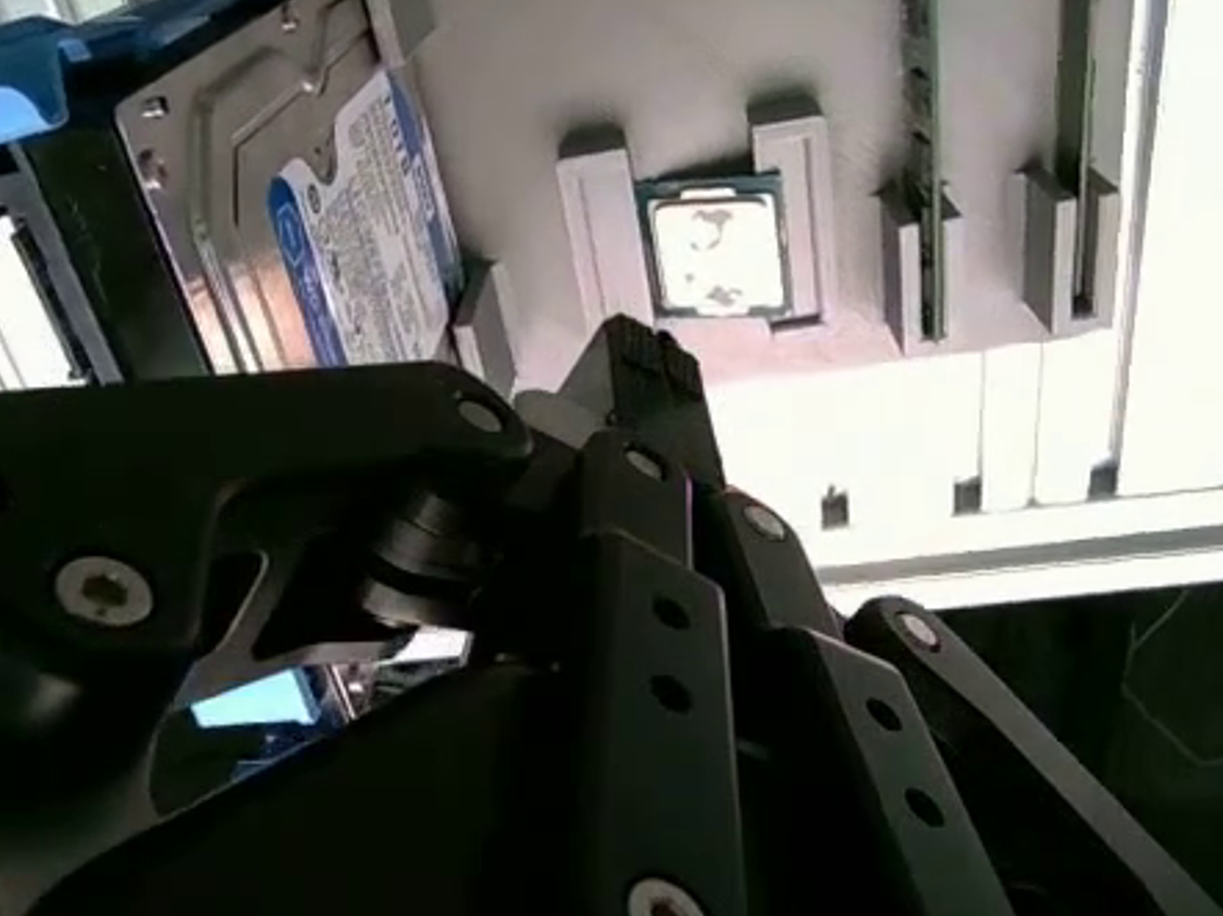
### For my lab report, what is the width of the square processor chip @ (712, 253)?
Something like 3.5 cm.

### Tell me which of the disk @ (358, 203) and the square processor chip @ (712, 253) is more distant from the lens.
I'd go with the square processor chip.

